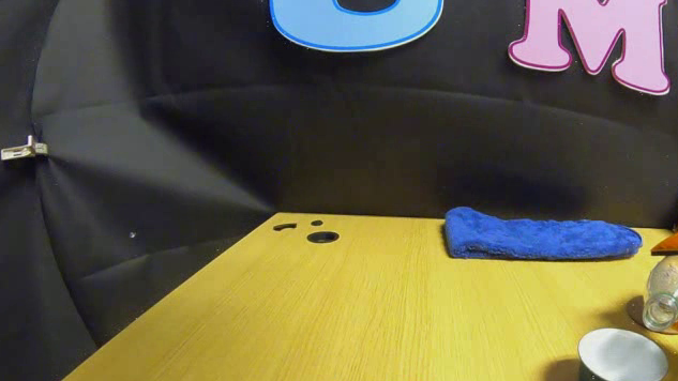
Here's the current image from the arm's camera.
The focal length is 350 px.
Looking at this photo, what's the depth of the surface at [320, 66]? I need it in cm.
56.1 centimetres.
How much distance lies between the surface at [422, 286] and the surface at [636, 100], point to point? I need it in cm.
57.4 centimetres.
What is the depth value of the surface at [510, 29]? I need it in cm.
46.5 centimetres.
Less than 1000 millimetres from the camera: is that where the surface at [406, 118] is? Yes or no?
Yes.
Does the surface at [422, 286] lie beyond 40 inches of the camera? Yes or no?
No.
